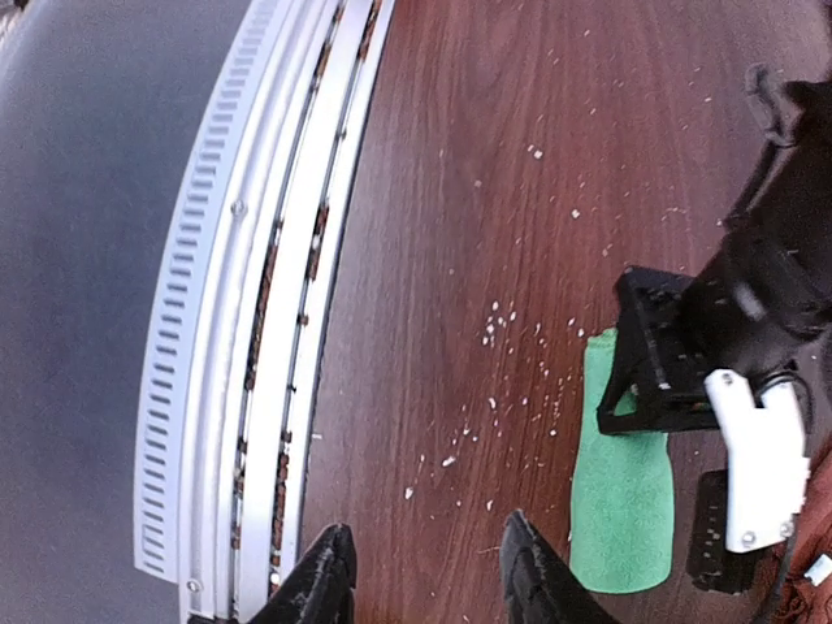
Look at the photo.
[request] How much more forward travel do the fingers need to be level with the green towel near [622, 484]? A rough figure will do. Answer in a sentence.
[reply] Moving straight along its axis, the tool tip reaches the level of the green towel near [622, 484] after 10 centimeters.
[request] For the next grasp on the green towel near [622, 484], shift left or shift right? Answer in a sentence.
[reply] With respect to the fingers, the green towel near [622, 484] is located on the right.
